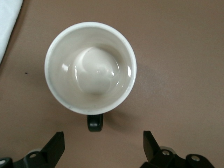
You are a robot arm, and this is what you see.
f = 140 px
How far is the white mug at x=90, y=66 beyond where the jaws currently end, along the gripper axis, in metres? 0.063 metres.
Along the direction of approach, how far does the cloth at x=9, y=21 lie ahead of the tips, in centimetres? 6.5 centimetres.
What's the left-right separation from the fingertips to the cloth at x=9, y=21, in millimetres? 150 millimetres to the left.
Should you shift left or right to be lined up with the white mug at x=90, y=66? Left.
